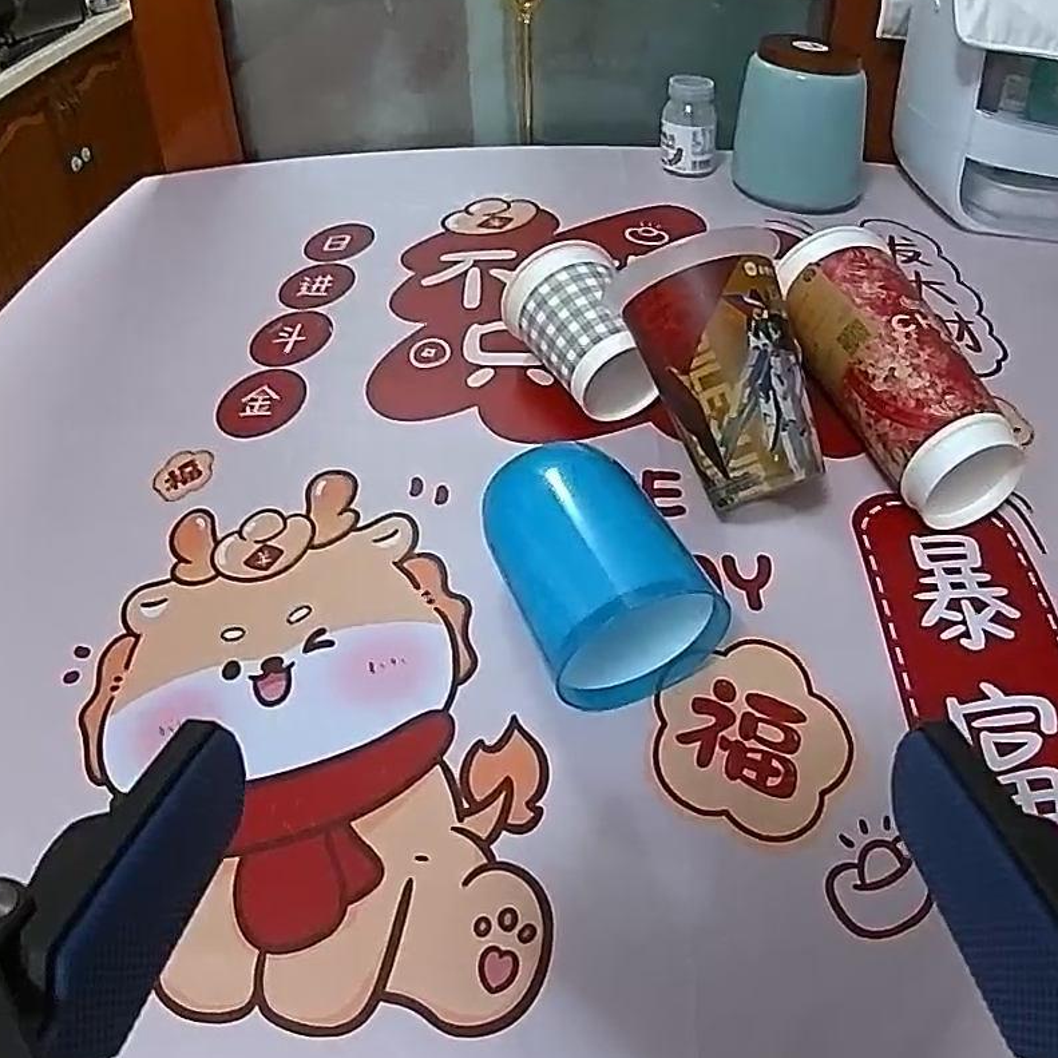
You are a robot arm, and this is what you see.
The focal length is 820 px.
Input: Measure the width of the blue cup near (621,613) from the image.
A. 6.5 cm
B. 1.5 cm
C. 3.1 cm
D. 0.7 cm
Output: A
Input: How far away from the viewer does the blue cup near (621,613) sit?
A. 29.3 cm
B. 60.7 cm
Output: A
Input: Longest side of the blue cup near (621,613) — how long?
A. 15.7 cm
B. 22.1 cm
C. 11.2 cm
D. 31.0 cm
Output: C
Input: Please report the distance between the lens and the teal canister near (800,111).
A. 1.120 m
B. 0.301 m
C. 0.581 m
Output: C
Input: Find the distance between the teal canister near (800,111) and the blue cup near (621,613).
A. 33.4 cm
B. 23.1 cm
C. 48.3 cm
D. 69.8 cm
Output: C
